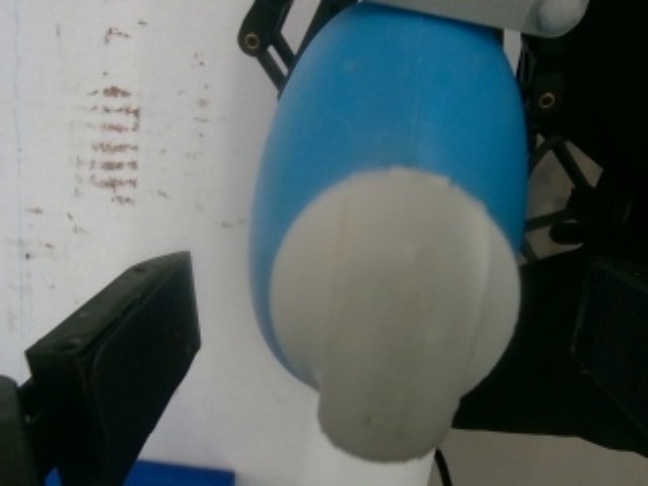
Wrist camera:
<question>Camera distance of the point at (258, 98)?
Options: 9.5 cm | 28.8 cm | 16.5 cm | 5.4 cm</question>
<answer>28.8 cm</answer>
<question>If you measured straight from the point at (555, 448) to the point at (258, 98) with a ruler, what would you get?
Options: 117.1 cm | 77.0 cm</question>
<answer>117.1 cm</answer>
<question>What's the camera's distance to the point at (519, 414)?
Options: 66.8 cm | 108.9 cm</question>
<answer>66.8 cm</answer>
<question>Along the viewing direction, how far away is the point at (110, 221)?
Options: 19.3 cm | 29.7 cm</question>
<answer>29.7 cm</answer>
